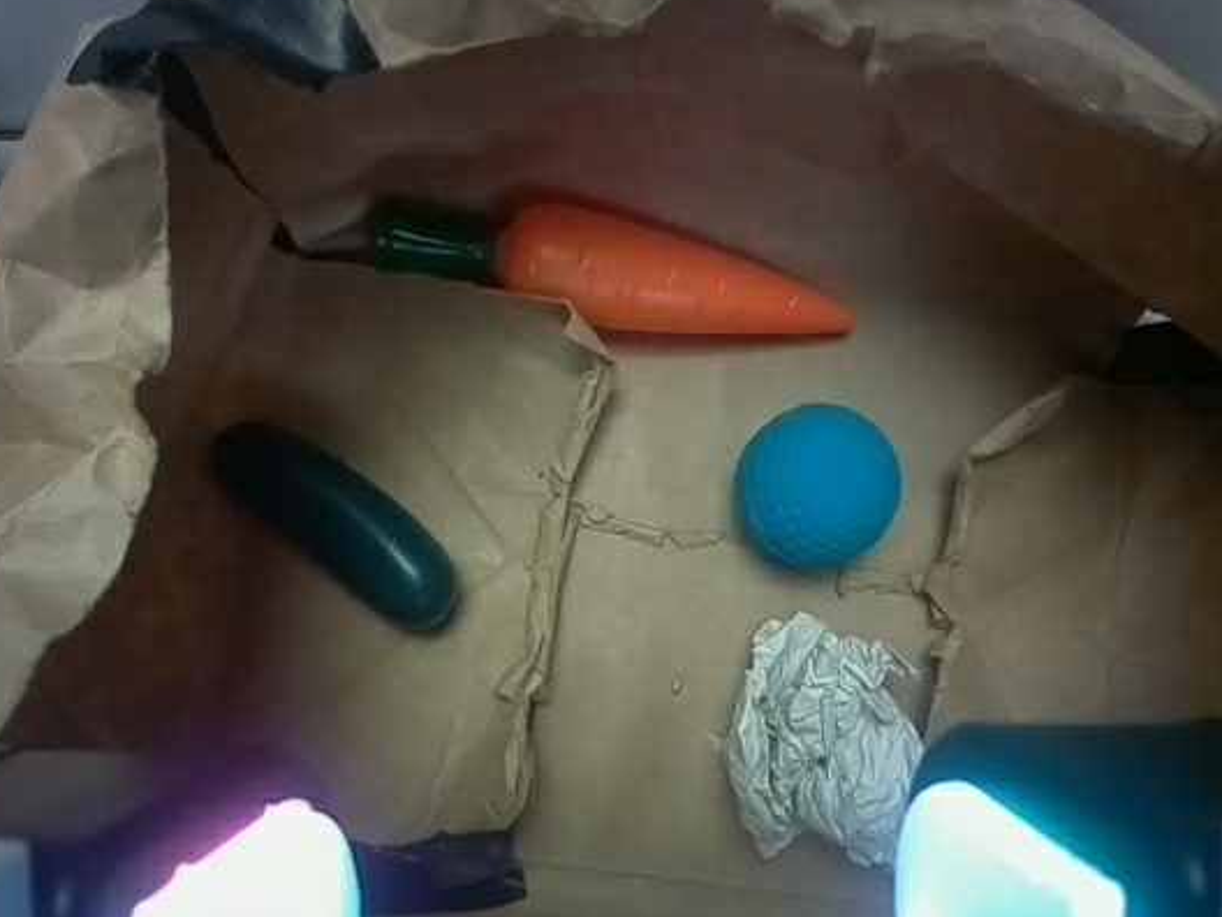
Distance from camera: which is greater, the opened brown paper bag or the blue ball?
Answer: the blue ball
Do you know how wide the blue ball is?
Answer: ~1.5 inches
